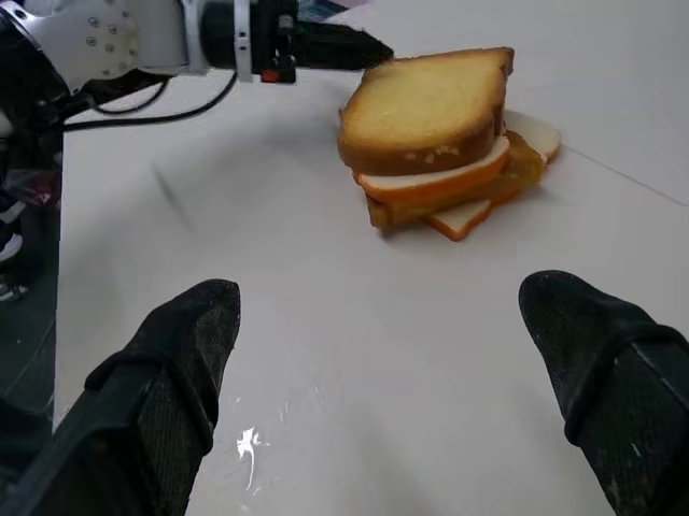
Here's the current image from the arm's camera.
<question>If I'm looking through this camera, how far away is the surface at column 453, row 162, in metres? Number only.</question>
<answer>0.257</answer>
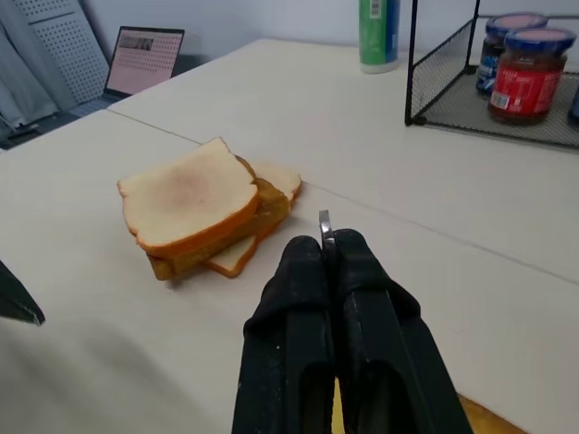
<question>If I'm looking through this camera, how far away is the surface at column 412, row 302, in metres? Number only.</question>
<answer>0.070</answer>
